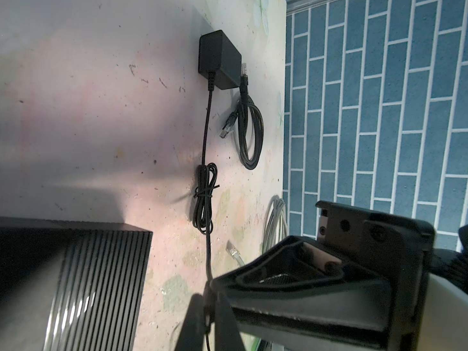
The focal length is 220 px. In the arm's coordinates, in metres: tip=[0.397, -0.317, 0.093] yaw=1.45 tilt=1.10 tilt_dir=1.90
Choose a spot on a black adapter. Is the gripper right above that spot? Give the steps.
Black adapter: pixel (218, 54)
Where the gripper would land: (124, 273)
Gap right in the picture ≈ 0.110 m
Gap up in the picture ≈ 0.152 m
Picture right, in the arm's axes = (cos(yaw), sin(yaw)) = (cos(1.45), sin(1.45)) = (0.121, 0.993)
Picture up, in the arm's axes = (-sin(yaw), cos(yaw)) = (-0.993, 0.121)
Move = gap right * picture right + gap up * picture up = 0.110 * (0.121, 0.993) + 0.152 * (-0.993, 0.121) = (-0.138, 0.128) m
New position = tip + move = (0.397, -0.317) + (-0.138, 0.128) = (0.259, -0.189) m
Length of the move = sqrt((-0.138)^2 + 0.128^2) = 0.188 m
Lined up (within 0.02 m)? 0.188 >= 0.02, so no
